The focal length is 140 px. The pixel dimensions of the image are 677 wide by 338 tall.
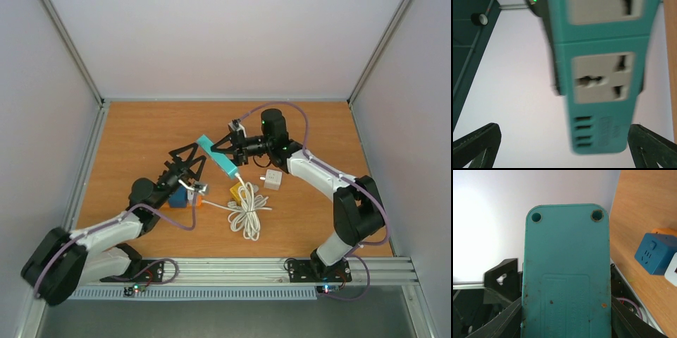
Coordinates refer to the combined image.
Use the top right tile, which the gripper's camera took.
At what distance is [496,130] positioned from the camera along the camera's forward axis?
9.0cm

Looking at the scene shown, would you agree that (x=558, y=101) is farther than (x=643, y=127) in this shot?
Yes

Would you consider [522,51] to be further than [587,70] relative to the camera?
Yes

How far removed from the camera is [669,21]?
58.2 centimetres

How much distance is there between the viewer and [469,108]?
66.7 cm

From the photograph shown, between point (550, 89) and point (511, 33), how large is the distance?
427 mm

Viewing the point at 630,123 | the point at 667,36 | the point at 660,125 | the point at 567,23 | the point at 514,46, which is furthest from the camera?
the point at 514,46

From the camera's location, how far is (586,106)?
0.097 metres

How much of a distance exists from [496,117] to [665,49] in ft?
2.709

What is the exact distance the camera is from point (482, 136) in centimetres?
7.5

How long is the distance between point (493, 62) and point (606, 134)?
0.765 metres

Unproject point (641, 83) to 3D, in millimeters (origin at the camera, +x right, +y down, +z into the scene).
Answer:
(50, 0, 88)

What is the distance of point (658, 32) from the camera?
63.9 centimetres

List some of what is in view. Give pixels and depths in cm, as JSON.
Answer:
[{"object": "teal power strip", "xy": [603, 80], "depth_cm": 8.7}]

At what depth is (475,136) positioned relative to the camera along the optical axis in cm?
7.2

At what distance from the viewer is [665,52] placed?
0.599 metres

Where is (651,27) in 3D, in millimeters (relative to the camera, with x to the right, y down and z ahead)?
(45, -28, 69)

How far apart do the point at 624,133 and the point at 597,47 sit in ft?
0.247
